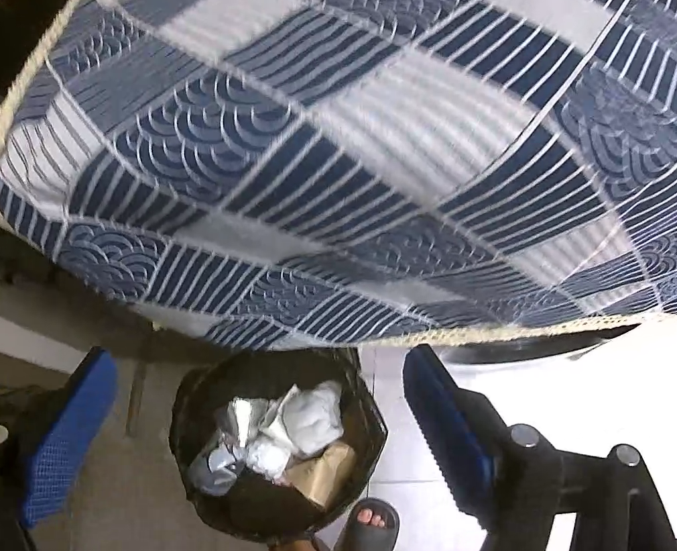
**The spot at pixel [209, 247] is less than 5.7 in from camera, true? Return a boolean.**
False

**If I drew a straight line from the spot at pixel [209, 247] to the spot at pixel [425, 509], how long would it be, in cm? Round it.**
88 cm

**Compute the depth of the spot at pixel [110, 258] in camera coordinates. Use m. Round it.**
0.25 m

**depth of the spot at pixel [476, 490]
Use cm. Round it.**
8 cm

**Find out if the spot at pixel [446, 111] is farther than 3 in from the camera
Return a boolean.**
True

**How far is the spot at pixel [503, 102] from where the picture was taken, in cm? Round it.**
17 cm

